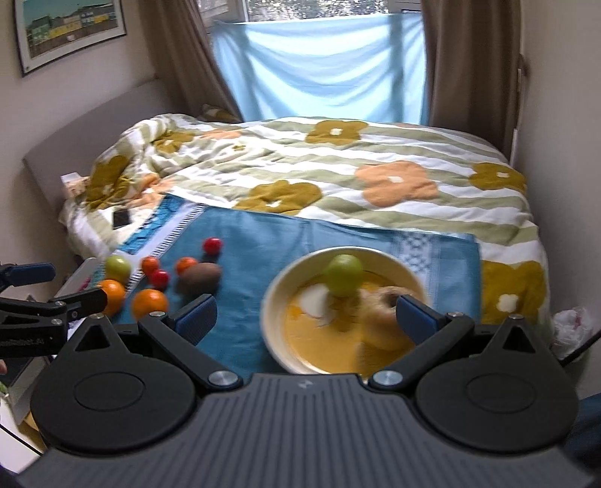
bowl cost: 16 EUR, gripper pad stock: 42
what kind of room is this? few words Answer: a bedroom
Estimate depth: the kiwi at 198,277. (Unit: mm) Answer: 377mm
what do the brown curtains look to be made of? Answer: They look like they're made of fabric.
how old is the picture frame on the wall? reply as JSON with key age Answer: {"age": "can't tell from the photo"}
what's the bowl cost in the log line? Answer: The bowl cost is 16 EUR.
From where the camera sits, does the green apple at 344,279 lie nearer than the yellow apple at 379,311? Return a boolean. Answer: false
